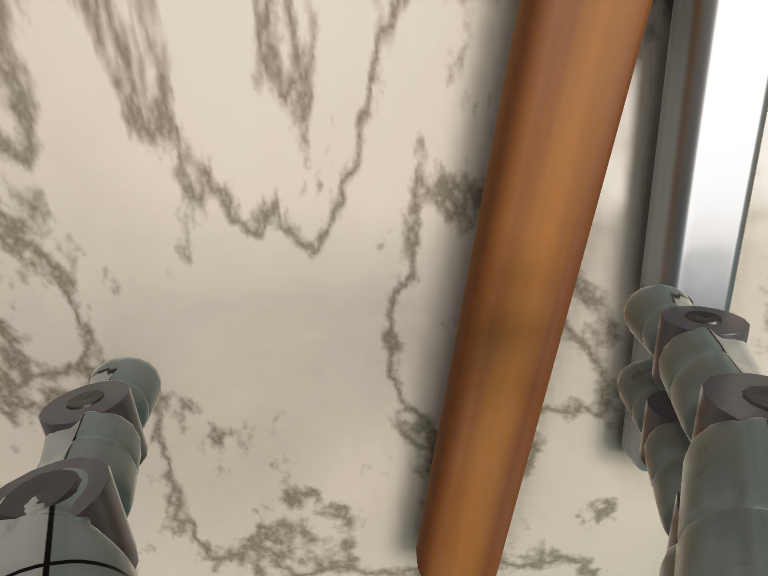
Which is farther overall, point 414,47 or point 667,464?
point 414,47

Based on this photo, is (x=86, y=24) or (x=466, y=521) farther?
(x=466, y=521)

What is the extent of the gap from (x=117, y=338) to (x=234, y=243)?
7.2 centimetres

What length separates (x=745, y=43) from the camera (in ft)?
0.461

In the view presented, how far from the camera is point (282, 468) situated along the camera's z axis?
0.218 metres

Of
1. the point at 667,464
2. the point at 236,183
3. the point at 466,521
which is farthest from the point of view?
the point at 466,521

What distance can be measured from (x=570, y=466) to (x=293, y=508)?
0.469 feet

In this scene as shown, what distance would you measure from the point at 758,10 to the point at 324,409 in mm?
218

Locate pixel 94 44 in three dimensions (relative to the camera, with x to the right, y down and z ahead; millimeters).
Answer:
(-105, -89, 158)

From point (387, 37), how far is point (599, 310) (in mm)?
142

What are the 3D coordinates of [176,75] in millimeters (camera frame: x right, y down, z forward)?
(-77, -79, 162)

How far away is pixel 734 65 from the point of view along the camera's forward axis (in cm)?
14.3

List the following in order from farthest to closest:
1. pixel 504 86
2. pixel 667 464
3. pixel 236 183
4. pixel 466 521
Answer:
pixel 466 521
pixel 236 183
pixel 504 86
pixel 667 464

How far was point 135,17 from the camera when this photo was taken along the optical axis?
15.6 cm

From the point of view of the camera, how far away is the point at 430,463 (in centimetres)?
21.7

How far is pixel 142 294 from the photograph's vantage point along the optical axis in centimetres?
18.9

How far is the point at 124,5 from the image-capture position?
0.154 metres

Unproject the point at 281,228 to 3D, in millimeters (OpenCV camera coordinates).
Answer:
(-42, -25, 180)

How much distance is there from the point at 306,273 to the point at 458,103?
91 mm

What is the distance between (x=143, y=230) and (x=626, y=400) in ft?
0.608

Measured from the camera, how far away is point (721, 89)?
0.145 metres

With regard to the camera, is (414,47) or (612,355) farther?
(612,355)

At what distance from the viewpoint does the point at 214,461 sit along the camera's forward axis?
217 mm
